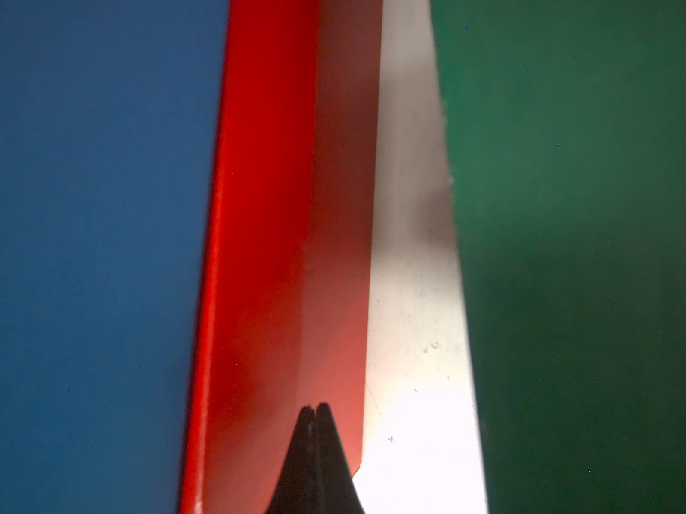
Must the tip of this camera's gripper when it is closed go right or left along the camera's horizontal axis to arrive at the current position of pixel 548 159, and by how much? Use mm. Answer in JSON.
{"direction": "right", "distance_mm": 40}

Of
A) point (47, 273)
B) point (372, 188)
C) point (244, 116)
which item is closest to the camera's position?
point (47, 273)

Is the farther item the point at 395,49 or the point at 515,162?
the point at 395,49

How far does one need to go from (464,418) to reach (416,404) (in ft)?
0.08

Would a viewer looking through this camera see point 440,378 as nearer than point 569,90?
No

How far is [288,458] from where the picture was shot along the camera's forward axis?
70 mm

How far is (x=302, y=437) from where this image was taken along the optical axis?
7.7 cm

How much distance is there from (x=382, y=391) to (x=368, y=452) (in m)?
0.04

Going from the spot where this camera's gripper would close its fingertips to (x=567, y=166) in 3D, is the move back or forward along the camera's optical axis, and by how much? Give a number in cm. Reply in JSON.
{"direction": "back", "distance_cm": 4.8}

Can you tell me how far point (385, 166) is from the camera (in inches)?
7.31

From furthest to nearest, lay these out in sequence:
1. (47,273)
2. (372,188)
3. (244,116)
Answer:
1. (372,188)
2. (244,116)
3. (47,273)

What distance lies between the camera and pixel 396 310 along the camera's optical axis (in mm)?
176

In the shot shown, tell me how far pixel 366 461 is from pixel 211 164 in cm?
18.2

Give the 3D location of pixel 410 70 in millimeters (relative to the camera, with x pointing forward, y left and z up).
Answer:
(183, -41, 108)

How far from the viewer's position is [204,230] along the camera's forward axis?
0.07 m

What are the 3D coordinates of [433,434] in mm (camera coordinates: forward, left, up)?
(162, -48, -91)

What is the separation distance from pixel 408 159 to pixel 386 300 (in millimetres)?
81

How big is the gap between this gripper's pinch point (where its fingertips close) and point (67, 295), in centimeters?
7.7

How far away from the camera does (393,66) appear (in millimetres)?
189

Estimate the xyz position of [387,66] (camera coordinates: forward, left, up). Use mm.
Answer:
(191, -28, 116)

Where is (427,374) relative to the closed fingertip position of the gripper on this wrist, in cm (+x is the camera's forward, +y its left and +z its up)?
(7.1, -5.3, -1.1)

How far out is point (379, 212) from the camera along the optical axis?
0.18m

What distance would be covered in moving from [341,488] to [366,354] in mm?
122

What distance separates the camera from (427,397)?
16.5 centimetres

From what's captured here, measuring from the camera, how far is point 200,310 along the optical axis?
0.230ft

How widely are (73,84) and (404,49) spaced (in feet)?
0.62
